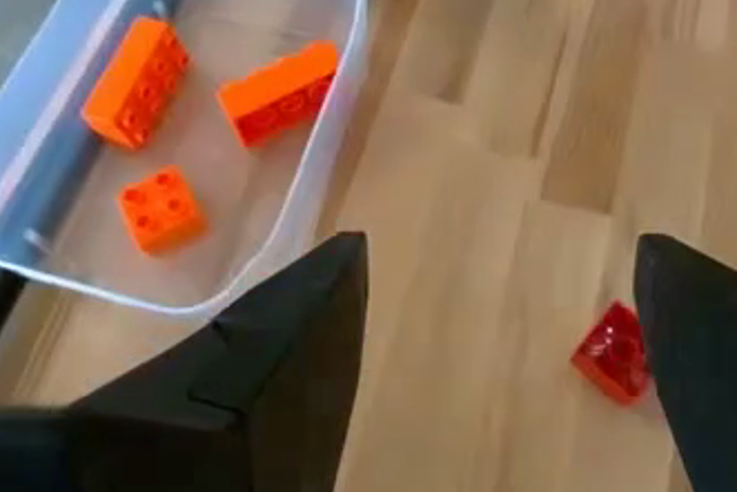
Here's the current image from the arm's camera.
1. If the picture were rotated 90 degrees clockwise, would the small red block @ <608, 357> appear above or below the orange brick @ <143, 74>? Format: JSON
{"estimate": "below"}
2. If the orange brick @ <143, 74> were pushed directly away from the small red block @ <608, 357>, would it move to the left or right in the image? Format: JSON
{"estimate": "left"}
